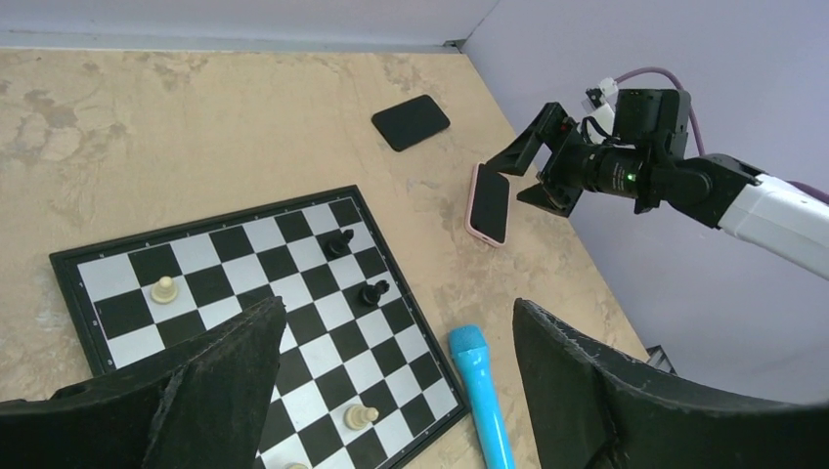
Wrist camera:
> How much is the width of the black phone? Tell me briefly.
Measured across, the black phone comes to 2.9 in.
> Need depth of the black phone from the camera. Use a full sentence.
The image puts the black phone at a depth of 26.9 in.
> need distance the blue toy microphone at (483, 401) to the pink phone case at (490, 202)
Use a full sentence.
The pink phone case lies at a distance from the blue toy microphone of about 12.8 in.
> Would you say the blue toy microphone or the chessboard is farther from the camera? Use a full sentence.
In this photo, of the blue toy microphone and the chessboard, the more distant one is the blue toy microphone.
